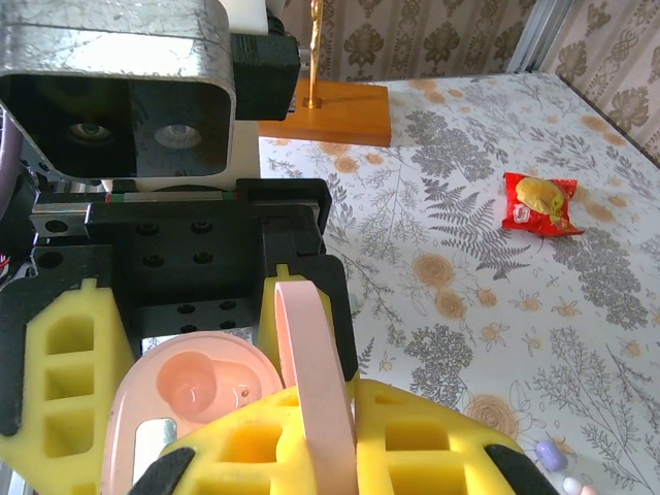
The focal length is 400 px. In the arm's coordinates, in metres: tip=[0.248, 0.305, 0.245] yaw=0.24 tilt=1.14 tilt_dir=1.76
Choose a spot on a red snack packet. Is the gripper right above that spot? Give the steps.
Red snack packet: at (537, 201)
Going straight down, the gripper lands at: (338, 400)
Offset right in the picture: about 0.249 m
Offset up in the picture: about 0.287 m
Picture right, in the arm's axes = (cos(yaw), sin(yaw)) = (cos(0.24), sin(0.24)) = (0.971, 0.238)
Picture up, in the arm's axes = (-sin(yaw), cos(yaw)) = (-0.238, 0.971)
Move = offset right * picture right + offset up * picture up = 0.249 * (0.971, 0.238) + 0.287 * (-0.238, 0.971) = (0.173, 0.338) m
Target = tip + move = (0.248, 0.305) + (0.173, 0.338) = (0.421, 0.643) m
Length of the move = sqrt(0.173^2 + 0.338^2) = 0.380 m
Lined up (within 0.02 m)? 0.380 >= 0.02, so no
